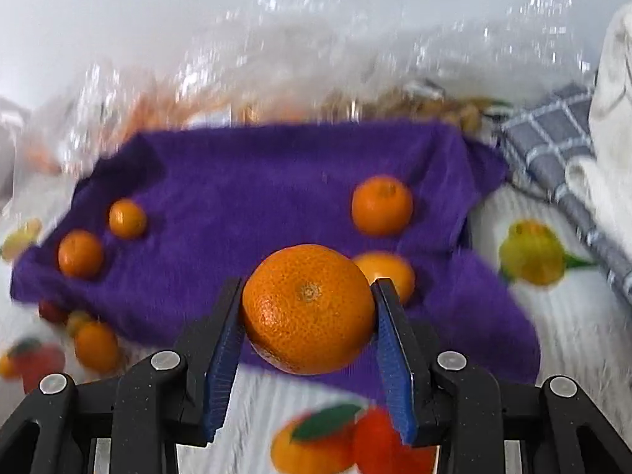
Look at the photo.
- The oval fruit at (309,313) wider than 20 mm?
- Yep.
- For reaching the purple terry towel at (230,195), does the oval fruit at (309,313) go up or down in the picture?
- Up.
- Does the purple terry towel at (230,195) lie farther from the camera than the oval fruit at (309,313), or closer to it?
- Farther.
